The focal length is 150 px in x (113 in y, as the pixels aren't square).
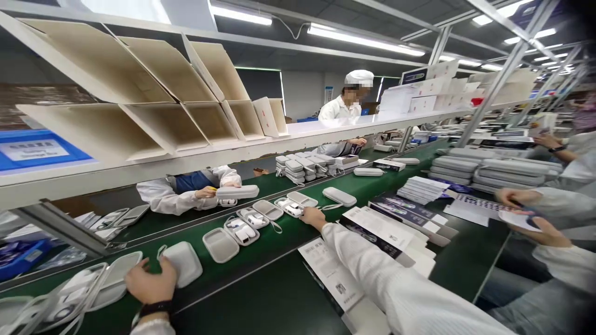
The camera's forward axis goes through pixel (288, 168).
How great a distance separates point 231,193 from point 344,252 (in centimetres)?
46.8

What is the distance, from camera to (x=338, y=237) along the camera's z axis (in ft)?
1.296

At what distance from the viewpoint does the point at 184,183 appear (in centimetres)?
83.5

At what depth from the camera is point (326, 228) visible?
45.0 centimetres

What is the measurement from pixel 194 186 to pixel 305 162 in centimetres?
70.8

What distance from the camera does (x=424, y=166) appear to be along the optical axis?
1.054 metres

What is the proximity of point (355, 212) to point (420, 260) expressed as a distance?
0.692ft

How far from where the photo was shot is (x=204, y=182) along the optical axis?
89.3 cm

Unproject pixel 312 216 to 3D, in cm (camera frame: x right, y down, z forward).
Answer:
(9.2, 24.9, 56.3)

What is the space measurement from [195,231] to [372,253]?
794 millimetres

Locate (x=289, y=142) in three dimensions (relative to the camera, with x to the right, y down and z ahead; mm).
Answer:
(0, -79, 337)

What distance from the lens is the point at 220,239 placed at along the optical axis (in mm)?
563

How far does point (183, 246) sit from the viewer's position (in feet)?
1.658

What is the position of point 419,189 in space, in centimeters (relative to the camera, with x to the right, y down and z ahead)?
(61.4, 13.8, 68.4)

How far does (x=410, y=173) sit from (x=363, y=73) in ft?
3.259

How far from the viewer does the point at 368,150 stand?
1.748 meters

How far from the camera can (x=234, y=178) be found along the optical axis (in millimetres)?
774

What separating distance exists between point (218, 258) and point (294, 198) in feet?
1.432
